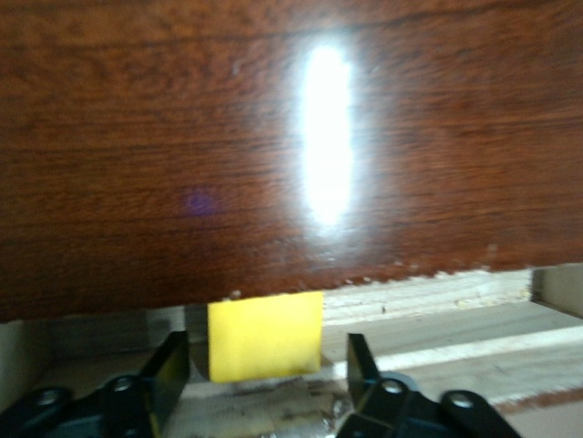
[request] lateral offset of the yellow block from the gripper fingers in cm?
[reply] 0.3 centimetres to the left
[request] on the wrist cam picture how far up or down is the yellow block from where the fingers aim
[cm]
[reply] 1.0 centimetres up
